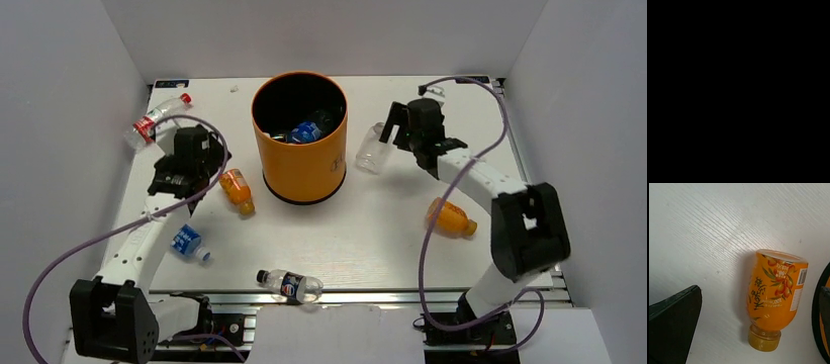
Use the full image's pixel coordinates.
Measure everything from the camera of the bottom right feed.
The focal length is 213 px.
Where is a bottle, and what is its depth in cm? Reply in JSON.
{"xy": [776, 294], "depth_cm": 22.3}
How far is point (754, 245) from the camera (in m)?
0.28
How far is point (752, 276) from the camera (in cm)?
23.8
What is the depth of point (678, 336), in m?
0.11
